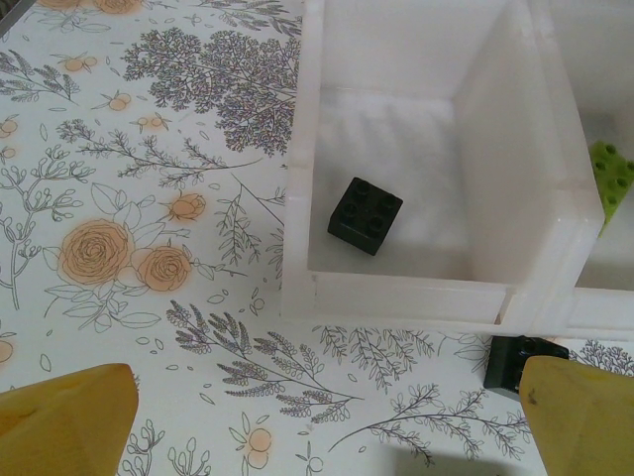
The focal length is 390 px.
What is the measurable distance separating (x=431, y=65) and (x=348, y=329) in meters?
0.18

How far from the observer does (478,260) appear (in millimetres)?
217

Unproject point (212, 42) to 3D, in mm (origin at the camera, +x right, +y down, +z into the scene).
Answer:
(-80, -145, 283)

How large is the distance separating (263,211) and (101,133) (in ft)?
0.39

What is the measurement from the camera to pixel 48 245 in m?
0.22

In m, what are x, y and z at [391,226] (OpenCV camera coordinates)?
(0.043, -0.007, 0.235)

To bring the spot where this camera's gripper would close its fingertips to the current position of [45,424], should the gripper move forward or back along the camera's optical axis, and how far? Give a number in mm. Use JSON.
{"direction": "back", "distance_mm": 27}

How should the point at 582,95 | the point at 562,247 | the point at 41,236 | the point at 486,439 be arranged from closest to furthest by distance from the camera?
the point at 562,247 → the point at 486,439 → the point at 41,236 → the point at 582,95

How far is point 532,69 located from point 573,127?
1.46 inches

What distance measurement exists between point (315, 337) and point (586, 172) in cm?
15.1

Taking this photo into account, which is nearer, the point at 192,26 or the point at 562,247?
the point at 562,247

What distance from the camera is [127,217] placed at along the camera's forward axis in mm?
226

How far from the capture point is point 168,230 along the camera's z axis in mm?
225

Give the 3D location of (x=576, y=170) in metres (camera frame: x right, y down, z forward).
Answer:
(0.111, -0.030, 0.166)

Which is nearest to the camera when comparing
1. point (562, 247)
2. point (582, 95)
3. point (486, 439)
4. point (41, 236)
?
point (562, 247)

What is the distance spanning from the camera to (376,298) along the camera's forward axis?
17.9cm

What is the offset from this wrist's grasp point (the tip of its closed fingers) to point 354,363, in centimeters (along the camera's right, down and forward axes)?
(1.6, 3.2, 11.1)

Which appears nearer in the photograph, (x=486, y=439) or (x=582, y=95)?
(x=486, y=439)

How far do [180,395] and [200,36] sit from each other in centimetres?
24.7

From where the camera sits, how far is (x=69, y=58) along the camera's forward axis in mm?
267

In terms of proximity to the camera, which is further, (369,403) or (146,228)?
(146,228)

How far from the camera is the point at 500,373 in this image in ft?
0.63

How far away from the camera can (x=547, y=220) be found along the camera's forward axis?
16.7 centimetres

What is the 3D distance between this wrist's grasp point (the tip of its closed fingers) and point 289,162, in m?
0.10

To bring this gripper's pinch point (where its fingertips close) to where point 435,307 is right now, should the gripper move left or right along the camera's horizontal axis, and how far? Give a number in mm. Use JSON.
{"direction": "right", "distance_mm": 53}

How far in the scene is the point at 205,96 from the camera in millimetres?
264

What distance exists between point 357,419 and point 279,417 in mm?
39
